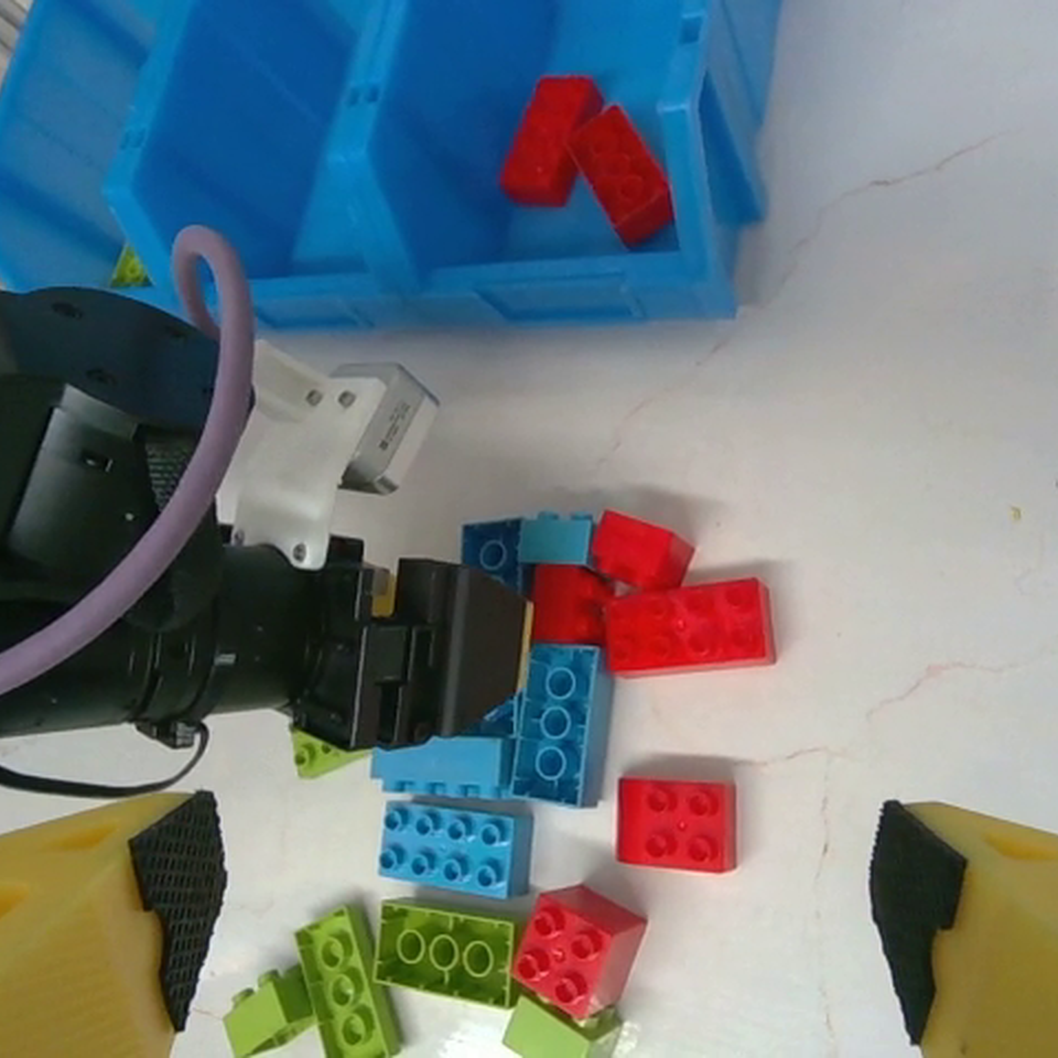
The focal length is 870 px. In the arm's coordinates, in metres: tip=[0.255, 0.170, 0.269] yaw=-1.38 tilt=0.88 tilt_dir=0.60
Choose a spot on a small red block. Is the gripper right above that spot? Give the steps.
Small red block: pixel (536, 175)
Where the gripper would land: (847, 821)
Gap right in the image ≈ -0.112 m
Gap up in the image ≈ 0.305 m
Image right, in the arm's axes = (cos(yaw), sin(yaw)) = (cos(-1.38), sin(-1.38)) = (0.190, -0.982)
Image up, in the arm's axes = (-sin(yaw), cos(yaw)) = (0.982, 0.190)
Move = gap right × image right + gap up × image up = -0.112 × (0.190, -0.982) + 0.305 × (0.982, 0.190) = (0.278, 0.168) m
Target = tip + move = (0.255, 0.170) + (0.278, 0.168) = (0.533, 0.338) m
Length of the move = √(0.278² + 0.168²) = 0.325 m
Lined up (within 0.02 m)? 0.325 ≥ 0.02, so no
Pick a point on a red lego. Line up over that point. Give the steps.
Red lego: pixel (580, 937)
Where the gripper would land: (847, 821)
Gap right in the image ≈ -0.088 m
Gap up in the image ≈ -0.039 m
Image right, in the arm's axes = (cos(yaw), sin(yaw)) = (cos(-1.38), sin(-1.38)) = (0.190, -0.982)
Image up, in the arm's axes = (-sin(yaw), cos(yaw)) = (0.982, 0.190)
Move = gap right × image right + gap up × image up = -0.088 × (0.190, -0.982) + (-0.039) × (0.982, 0.190) = (-0.055, 0.079) m
Target = tip + move = (0.255, 0.170) + (-0.055, 0.079) = (0.200, 0.249) m
Length of the move = √((-0.055)² + 0.079²) = 0.096 m
Lined up already (within 0.02 m)? 0.096 ≥ 0.02, so no
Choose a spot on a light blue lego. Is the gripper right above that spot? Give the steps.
Light blue lego: pixel (459, 849)
Where the gripper would land: (847, 821)
Gap right in the image ≈ -0.151 m
Gap up in the image ≈ -0.012 m
Image right, in the arm's axes = (cos(yaw), sin(yaw)) = (cos(-1.38), sin(-1.38)) = (0.190, -0.982)
Image up, in the arm's axes = (-sin(yaw), cos(yaw)) = (0.982, 0.190)
Move = gap right × image right + gap up × image up = -0.151 × (0.190, -0.982) + (-0.012) × (0.982, 0.190) = (-0.040, 0.146) m
Target = tip + move = (0.255, 0.170) + (-0.040, 0.146) = (0.215, 0.316) m
Length of the move = √((-0.040)² + 0.146²) = 0.151 m
Lined up (within 0.02 m)? 0.151 ≥ 0.02, so no
